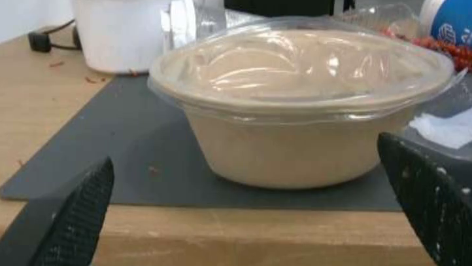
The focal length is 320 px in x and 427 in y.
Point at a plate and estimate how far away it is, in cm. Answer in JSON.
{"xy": [295, 105], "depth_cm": 16.8}
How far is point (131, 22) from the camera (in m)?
0.42
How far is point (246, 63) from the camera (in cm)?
26.6
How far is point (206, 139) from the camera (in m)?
0.22
